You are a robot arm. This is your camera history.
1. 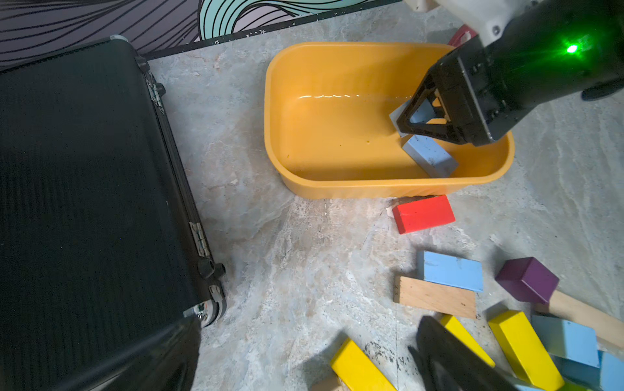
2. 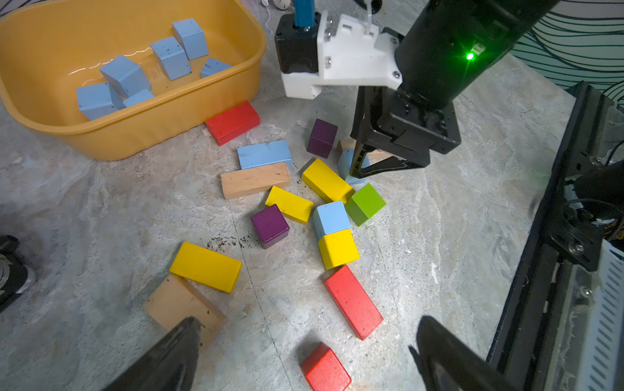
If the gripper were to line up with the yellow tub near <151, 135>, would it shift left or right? Left
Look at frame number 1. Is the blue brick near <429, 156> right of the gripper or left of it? Right
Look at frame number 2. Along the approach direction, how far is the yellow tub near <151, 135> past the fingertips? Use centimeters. 17.7 cm
